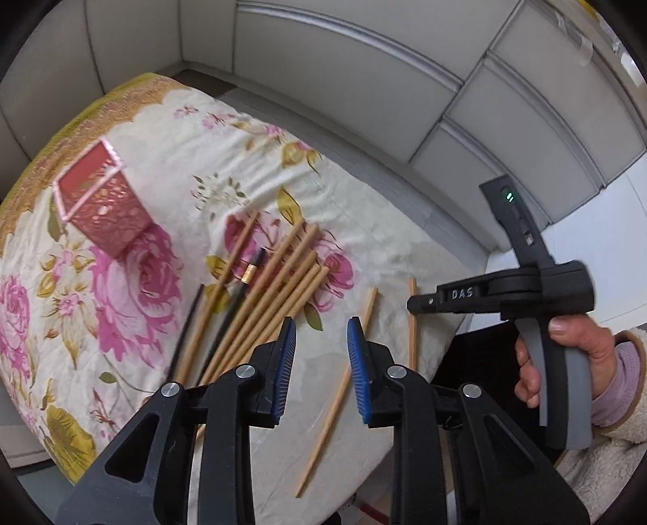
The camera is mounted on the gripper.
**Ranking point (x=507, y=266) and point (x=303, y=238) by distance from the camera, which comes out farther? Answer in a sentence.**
Point (x=507, y=266) is the farther one.

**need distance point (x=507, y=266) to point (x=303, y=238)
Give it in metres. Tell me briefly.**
Straight line: 0.698 meters.

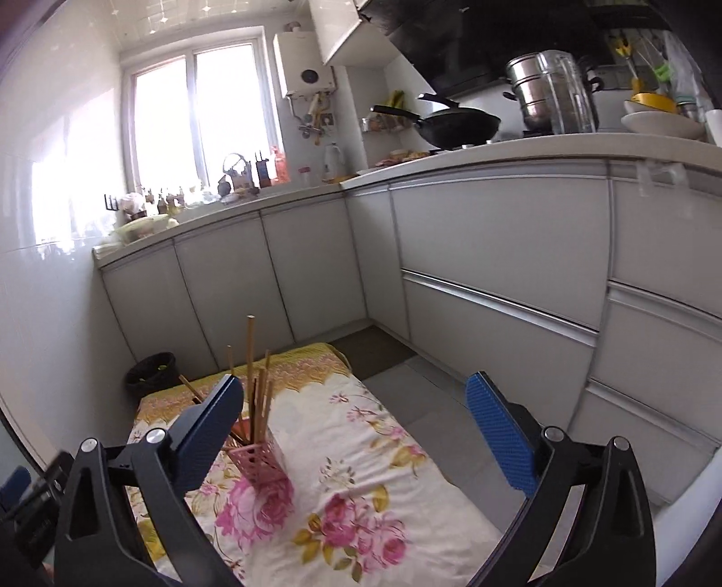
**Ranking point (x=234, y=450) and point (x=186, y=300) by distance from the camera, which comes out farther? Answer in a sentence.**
Point (x=186, y=300) is the farther one.

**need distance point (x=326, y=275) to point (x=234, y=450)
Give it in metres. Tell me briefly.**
Straight line: 1.038 meters.

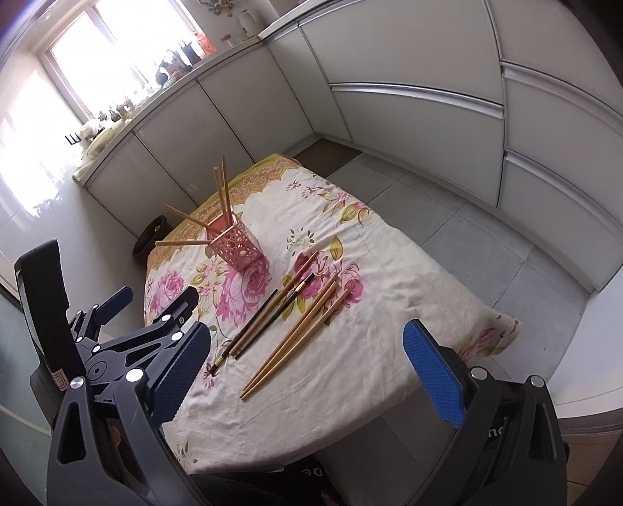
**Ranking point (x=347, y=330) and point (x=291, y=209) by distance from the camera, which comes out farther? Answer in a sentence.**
Point (x=291, y=209) is the farther one.

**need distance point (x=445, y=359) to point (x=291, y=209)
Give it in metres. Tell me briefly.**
Straight line: 0.503 meters.

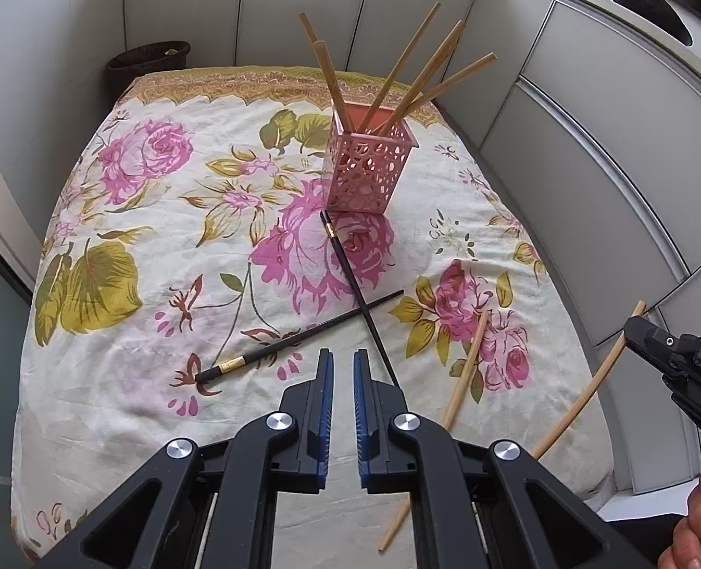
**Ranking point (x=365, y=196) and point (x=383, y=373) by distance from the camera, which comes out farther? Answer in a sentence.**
Point (x=365, y=196) is the farther one.

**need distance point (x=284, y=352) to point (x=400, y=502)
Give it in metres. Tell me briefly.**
Straight line: 0.149 meters.

